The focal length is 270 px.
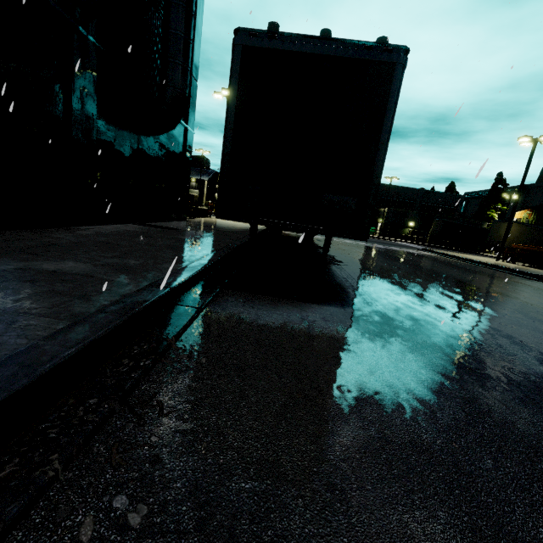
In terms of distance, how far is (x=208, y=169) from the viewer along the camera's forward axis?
55500 mm

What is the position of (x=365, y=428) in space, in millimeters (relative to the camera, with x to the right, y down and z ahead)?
(679, 1140, 1967)

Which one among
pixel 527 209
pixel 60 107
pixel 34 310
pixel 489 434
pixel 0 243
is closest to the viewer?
pixel 489 434

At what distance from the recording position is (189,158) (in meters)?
15.2

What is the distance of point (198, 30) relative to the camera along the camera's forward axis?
45.1 ft

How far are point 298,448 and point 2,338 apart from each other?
2.21 metres

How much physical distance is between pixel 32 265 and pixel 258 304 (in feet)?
10.2

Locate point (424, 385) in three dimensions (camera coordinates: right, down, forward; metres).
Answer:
(1.50, 1.12, 2.65)

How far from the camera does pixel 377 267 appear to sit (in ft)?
34.0

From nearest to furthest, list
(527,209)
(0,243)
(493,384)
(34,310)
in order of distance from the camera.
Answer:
(34,310), (493,384), (0,243), (527,209)

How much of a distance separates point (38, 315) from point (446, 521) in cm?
321

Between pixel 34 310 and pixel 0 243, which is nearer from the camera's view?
pixel 34 310

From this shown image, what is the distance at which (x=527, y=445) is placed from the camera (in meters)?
2.04

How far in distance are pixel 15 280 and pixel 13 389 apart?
2.23m

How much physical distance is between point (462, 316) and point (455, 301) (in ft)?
4.44

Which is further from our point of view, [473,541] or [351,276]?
[351,276]

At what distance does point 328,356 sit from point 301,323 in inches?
33.8

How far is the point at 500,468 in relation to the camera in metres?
1.79

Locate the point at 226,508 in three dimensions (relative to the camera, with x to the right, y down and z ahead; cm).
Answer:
(-22, 115, 131)

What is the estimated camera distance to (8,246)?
4.45m

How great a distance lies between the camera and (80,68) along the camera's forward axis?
6977mm

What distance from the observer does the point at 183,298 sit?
12.6 ft

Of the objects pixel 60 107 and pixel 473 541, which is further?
pixel 60 107
